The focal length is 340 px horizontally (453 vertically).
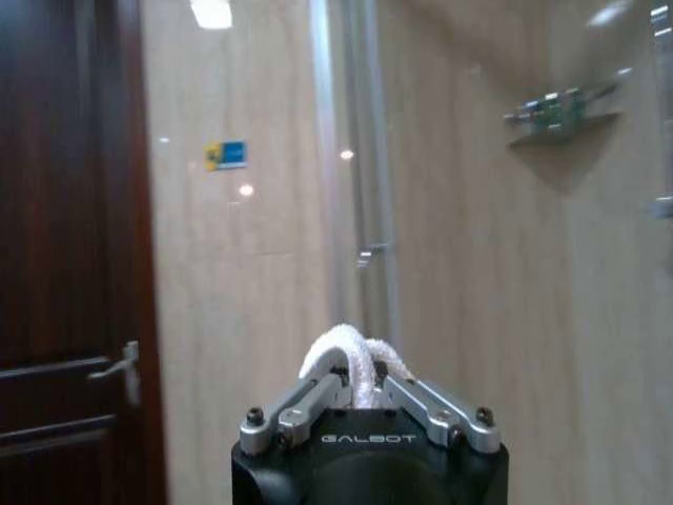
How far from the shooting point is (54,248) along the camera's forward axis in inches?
41.33

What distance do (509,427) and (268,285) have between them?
0.81m

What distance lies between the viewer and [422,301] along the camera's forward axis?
1066 mm

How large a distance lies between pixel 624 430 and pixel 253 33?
139.1 centimetres

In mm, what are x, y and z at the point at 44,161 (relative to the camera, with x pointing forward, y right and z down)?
(1054, -905, -222)

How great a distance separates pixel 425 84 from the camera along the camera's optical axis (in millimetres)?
1105

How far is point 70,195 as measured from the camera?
1058mm

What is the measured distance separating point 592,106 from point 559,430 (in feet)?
2.44

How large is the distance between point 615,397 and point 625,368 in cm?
7.3

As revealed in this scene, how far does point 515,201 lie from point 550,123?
0.20m

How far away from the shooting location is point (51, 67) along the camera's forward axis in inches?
41.86

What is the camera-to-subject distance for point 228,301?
1011mm

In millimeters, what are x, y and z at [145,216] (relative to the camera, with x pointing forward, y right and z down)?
(996, -561, -91)

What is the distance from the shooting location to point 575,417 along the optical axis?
107.2 cm

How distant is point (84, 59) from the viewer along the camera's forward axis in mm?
1071

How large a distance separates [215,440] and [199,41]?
90.4cm

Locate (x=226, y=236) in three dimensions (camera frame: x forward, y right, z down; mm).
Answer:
(1024, -333, -48)

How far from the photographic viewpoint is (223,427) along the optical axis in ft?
3.24
